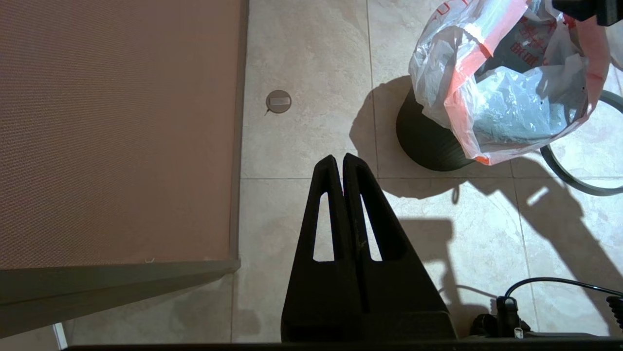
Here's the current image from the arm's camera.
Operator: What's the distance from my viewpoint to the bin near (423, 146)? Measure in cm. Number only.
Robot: 64.8
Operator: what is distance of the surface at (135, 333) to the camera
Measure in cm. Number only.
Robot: 61.1
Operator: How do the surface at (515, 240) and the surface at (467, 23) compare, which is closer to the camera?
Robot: surface at (467, 23)
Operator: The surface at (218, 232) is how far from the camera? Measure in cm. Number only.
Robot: 54.0
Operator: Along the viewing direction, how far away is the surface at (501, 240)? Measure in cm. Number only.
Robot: 67.9
